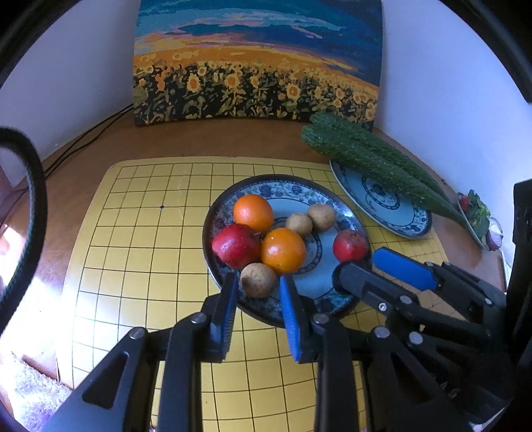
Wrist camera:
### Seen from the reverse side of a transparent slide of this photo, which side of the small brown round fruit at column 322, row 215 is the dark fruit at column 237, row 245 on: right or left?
right

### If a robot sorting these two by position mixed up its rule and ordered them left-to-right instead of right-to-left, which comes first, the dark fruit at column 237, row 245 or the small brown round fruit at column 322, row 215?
the dark fruit

